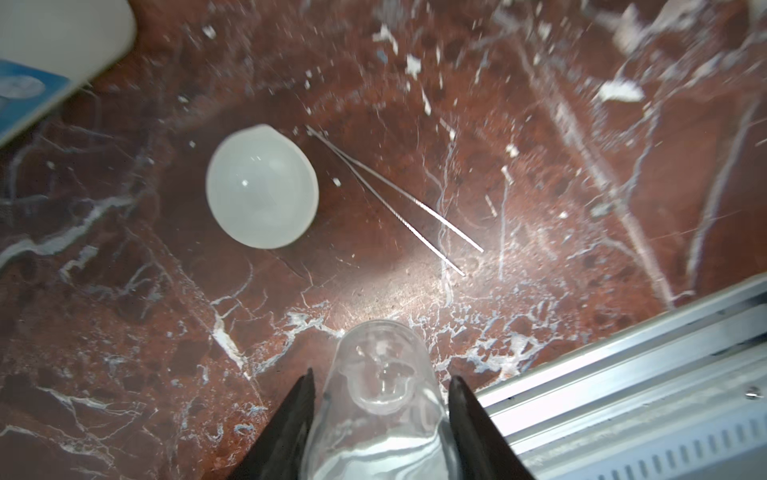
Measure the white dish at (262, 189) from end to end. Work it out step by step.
Actual span ≈ 6.5 cm
Endpoints: (222, 227), (300, 149)
Span in pixels = √((300 − 222)² + (227 − 149)²) = 110 px
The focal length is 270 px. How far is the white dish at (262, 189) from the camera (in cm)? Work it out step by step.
Distance from the camera = focal length × actual span ÷ span in pixels = 270 × 6.5 ÷ 110 = 16.0 cm
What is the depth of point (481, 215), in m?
0.185
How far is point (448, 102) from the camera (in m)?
0.173
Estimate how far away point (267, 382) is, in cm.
20.9
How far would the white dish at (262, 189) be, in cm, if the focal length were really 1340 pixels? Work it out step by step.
Distance from the camera = focal length × actual span ÷ span in pixels = 1340 × 6.5 ÷ 110 = 79.2 cm
